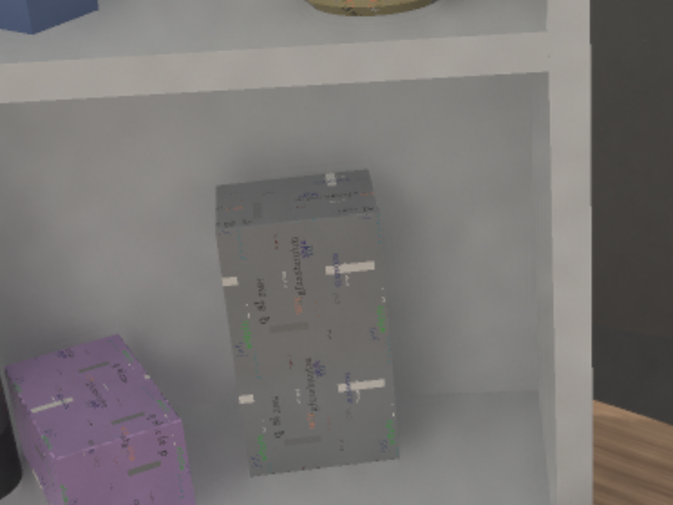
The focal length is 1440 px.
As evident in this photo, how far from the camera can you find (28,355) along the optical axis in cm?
93.2

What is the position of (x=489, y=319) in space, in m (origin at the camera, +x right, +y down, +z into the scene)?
(0.096, 0.042, 0.898)

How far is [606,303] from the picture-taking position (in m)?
1.307

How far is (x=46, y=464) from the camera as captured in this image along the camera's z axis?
2.672ft

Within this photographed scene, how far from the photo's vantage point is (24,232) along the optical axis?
89.3cm

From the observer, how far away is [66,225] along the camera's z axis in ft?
2.917

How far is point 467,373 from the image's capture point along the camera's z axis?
917mm

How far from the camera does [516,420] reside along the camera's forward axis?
34.95 inches

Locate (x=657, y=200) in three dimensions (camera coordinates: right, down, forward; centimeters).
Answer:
(27.7, -4.5, 123.9)

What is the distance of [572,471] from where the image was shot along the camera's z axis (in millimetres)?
721

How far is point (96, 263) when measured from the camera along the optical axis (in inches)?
35.40

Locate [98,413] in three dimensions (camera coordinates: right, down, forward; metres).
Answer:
(-0.134, 0.091, 0.816)
